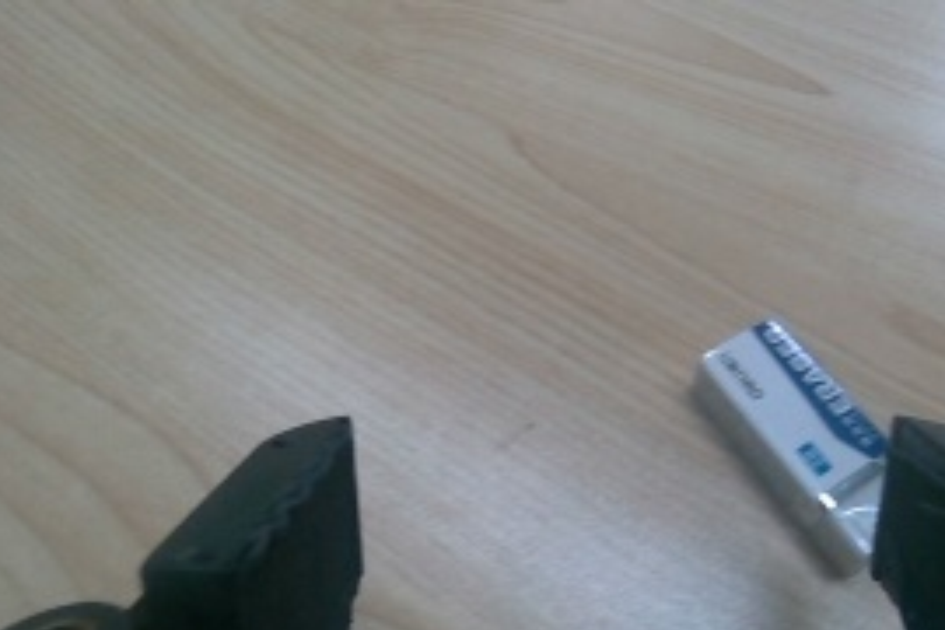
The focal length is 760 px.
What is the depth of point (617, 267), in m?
0.155
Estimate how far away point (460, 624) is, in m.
0.123
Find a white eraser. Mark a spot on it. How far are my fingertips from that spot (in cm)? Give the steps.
Where the fingertips would meet: at (612, 463), depth ~ 11.2 cm
White eraser: at (782, 411), depth ~ 12.7 cm
Ahead = object depth - fingertip depth = 12.7 - 11.2 = 1.5 cm
Right of the fingertips ~ 3.0 cm
Down from the fingertips ~ -0.8 cm
Straight-line distance = sqrt(ahead**2 + right**2 + down**2) = sqrt(1.5**2 + 3.0**2 + (-0.8)**2) = 3.4 cm
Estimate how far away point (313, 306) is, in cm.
15.3
